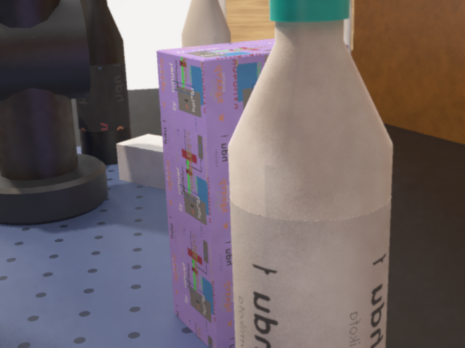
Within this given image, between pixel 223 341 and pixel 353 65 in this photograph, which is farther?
pixel 223 341

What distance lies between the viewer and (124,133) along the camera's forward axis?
75.9 cm

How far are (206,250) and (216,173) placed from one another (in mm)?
46

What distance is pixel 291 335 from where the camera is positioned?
0.834 feet

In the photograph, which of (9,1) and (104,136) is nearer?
(9,1)

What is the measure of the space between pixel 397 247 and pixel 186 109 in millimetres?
1855

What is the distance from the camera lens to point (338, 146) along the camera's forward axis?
0.234m

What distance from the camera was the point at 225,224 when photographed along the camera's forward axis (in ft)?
1.163

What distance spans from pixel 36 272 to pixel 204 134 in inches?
8.73

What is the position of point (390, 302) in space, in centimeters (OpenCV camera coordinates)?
(42.3, 34.5, 176.1)

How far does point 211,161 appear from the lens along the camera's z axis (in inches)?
13.40

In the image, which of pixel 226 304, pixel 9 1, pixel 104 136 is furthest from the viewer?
pixel 104 136

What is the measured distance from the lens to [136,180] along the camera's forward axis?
27.01 inches

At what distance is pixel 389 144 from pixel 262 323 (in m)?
0.086

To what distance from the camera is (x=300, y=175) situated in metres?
0.234

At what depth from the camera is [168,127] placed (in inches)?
14.85

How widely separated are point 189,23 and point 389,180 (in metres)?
0.555

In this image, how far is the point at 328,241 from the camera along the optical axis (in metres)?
0.241

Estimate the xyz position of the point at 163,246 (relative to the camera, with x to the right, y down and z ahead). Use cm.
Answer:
(-5.5, 5.8, 52.7)

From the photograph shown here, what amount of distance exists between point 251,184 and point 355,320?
0.067 meters

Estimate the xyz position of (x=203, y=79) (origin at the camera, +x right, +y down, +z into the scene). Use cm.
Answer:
(-1.4, -4.7, 32.7)

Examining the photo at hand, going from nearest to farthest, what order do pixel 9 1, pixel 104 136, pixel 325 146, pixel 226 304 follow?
pixel 325 146 < pixel 226 304 < pixel 9 1 < pixel 104 136
